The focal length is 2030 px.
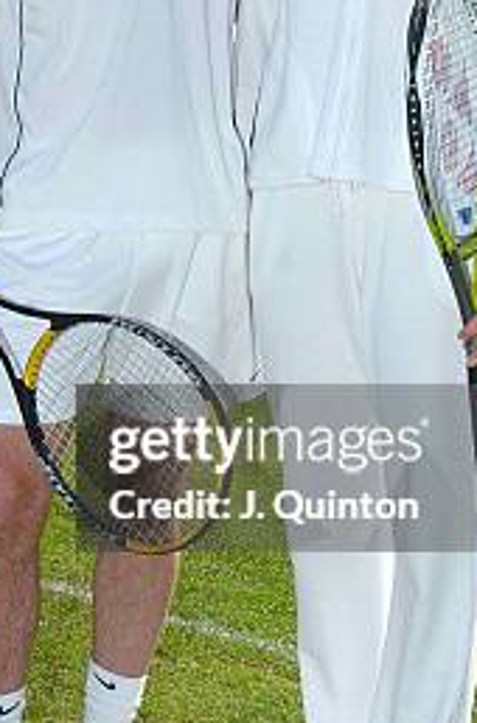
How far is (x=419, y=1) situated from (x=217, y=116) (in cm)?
57

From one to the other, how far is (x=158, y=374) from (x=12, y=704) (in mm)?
749

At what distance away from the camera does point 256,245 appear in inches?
153

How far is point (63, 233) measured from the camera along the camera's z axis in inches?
152

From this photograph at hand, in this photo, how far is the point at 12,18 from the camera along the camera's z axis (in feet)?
12.8

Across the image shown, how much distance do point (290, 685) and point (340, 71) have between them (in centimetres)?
201

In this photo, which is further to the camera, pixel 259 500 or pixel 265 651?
pixel 259 500

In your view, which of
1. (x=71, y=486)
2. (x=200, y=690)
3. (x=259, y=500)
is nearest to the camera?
(x=71, y=486)

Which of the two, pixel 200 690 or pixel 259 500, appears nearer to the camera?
pixel 200 690

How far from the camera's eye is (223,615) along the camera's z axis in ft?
19.1

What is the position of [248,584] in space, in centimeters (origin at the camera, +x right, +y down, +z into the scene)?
(3, 66, 617)

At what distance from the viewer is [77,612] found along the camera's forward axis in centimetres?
585

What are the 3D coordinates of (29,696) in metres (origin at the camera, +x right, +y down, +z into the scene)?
(-0.52, 0.83, 5.14)

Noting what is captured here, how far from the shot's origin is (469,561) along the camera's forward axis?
3.83 meters

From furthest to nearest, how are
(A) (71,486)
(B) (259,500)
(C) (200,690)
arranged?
(B) (259,500)
(C) (200,690)
(A) (71,486)

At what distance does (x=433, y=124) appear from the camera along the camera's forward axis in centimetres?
360

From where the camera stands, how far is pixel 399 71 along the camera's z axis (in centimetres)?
373

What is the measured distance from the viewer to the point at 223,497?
3710 mm

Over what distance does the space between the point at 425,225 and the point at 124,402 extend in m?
0.67

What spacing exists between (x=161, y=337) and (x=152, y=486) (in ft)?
1.09

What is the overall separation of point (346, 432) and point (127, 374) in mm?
435

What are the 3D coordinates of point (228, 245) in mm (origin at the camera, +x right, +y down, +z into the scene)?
(-19, -228, 3988)

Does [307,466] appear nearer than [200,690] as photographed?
Yes
